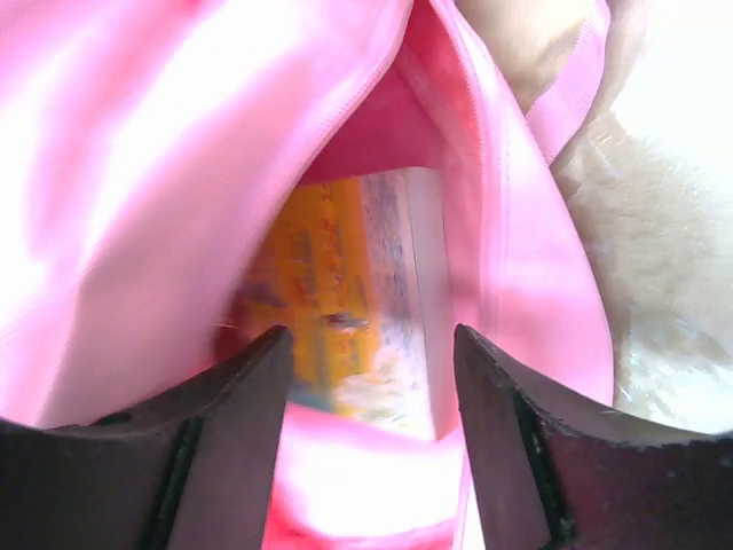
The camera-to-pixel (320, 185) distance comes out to 21.1 centimetres.
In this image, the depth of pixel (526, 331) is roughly 17.6 centimetres.
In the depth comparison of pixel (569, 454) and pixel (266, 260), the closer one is pixel (569, 454).
